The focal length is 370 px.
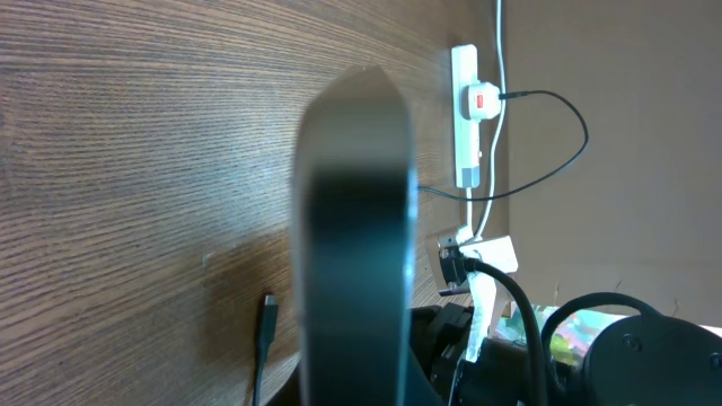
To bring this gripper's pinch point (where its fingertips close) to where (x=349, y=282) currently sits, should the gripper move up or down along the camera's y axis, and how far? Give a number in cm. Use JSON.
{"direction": "up", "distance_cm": 2.2}

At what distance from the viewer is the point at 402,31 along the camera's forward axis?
38.4cm

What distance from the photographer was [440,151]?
19.13 inches

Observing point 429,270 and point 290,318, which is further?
point 429,270

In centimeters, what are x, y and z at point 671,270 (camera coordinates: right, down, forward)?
(64.3, 13.7, 75.0)

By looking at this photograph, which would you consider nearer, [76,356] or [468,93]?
[76,356]

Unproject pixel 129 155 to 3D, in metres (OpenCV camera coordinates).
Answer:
(-0.103, -0.022, 0.160)

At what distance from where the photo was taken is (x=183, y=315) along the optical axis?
0.183 m

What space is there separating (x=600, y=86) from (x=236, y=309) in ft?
2.719

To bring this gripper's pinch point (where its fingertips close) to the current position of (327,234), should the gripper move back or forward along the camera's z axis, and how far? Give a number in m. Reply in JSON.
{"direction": "back", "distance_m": 0.044}

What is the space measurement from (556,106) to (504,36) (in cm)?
19.3

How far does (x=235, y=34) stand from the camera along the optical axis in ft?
0.676

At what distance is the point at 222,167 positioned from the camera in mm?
201

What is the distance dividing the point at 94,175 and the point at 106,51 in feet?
0.172

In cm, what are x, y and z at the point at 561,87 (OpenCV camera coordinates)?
(42.7, -25.0, 77.8)

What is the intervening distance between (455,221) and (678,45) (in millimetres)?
560

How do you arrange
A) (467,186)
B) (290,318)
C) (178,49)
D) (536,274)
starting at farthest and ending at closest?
(536,274)
(467,186)
(290,318)
(178,49)

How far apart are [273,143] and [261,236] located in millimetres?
59

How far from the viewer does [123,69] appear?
0.516 ft

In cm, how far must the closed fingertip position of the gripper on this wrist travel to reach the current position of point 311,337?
4.1

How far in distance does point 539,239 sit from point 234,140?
84.2 centimetres

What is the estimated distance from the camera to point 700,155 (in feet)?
2.248

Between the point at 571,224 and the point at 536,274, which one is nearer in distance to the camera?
the point at 571,224

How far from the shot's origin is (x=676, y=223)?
72.8 cm

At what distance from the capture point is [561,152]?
2.649ft

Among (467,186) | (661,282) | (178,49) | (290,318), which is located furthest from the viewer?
(661,282)

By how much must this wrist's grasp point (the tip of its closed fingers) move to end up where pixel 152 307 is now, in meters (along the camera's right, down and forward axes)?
(-0.097, 0.014, 0.074)
